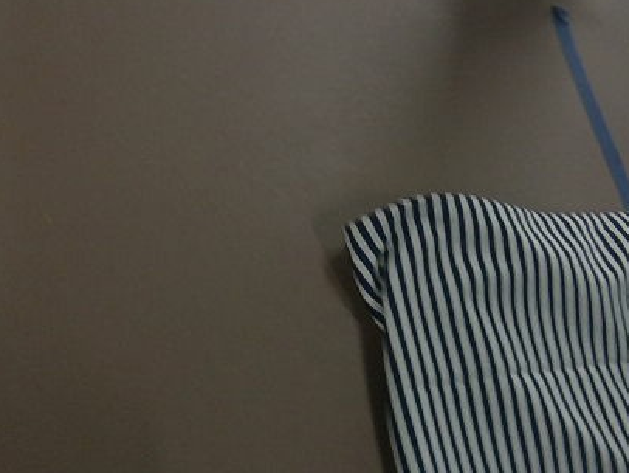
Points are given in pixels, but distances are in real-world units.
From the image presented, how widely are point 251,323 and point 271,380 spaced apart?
0.084 feet

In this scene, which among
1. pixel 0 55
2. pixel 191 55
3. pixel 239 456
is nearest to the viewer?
pixel 239 456

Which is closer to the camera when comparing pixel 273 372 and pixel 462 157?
pixel 273 372

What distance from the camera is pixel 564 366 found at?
31.8 centimetres

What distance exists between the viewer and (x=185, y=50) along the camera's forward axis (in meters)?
0.357

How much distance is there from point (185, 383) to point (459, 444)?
0.373 ft

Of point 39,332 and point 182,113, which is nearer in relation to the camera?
point 39,332

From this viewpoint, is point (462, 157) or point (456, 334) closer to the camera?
point (456, 334)

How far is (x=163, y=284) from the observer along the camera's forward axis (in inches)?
11.73

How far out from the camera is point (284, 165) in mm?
339

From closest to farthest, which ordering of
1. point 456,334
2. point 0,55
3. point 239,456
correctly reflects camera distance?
point 239,456
point 456,334
point 0,55

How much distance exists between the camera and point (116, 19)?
35.6 cm

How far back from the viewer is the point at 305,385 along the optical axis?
0.291m

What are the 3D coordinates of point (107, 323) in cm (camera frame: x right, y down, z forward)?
(-8.1, 3.4, 28.5)

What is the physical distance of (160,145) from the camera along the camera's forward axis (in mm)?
329

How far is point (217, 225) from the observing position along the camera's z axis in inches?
12.46

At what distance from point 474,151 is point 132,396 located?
0.208 meters

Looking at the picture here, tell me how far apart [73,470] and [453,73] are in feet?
0.890

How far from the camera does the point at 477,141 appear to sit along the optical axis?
1.227 feet

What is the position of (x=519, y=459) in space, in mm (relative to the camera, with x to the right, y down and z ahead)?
(86, 93, 293)

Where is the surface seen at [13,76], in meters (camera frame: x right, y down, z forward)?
(-0.133, -0.070, 0.328)

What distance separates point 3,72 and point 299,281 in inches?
6.31

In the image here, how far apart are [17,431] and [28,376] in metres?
0.021
